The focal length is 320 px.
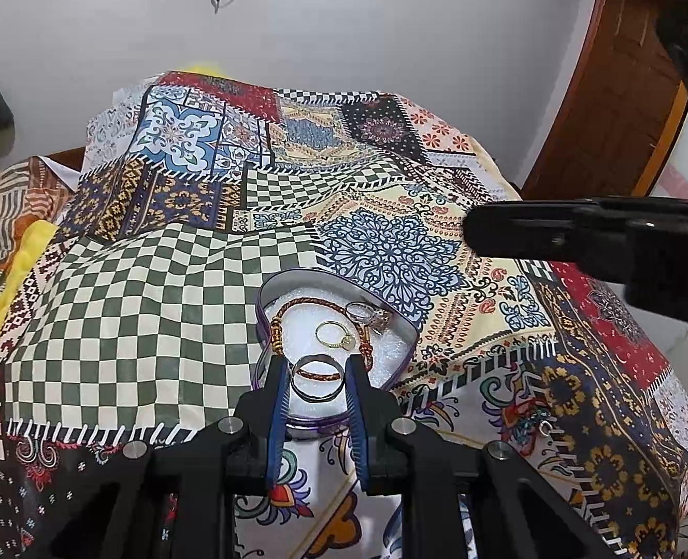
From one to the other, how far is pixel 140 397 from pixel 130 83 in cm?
129.7

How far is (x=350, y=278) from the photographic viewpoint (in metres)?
0.24

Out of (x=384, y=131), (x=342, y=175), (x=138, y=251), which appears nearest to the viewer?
(x=138, y=251)

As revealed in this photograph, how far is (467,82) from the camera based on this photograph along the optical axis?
52.64 inches

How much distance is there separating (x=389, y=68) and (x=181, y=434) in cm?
150.9

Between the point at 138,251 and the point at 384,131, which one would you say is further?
the point at 384,131

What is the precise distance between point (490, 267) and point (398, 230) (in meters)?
0.09

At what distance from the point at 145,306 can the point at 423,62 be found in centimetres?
154.8

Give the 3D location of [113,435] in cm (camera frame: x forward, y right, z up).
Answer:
(13.0, -13.0, -8.9)

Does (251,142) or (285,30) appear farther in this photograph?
(285,30)

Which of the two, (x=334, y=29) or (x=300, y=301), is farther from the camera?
(x=334, y=29)

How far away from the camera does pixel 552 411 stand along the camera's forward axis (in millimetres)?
157

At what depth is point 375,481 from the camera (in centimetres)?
6.5

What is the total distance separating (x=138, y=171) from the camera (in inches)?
11.31

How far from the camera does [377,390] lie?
97mm

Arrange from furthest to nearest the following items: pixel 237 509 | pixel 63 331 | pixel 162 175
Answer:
pixel 162 175 > pixel 63 331 > pixel 237 509

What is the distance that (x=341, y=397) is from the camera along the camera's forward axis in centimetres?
16.0

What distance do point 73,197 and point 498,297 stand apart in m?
0.50

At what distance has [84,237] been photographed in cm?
23.0

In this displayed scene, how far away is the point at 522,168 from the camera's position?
1.92 meters

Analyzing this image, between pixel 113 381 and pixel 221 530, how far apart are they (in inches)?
6.13

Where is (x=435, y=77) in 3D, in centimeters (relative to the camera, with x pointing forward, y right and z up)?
(128.7, 46.5, 98.1)

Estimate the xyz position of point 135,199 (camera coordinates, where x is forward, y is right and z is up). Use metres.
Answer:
(0.281, -0.222, 0.088)
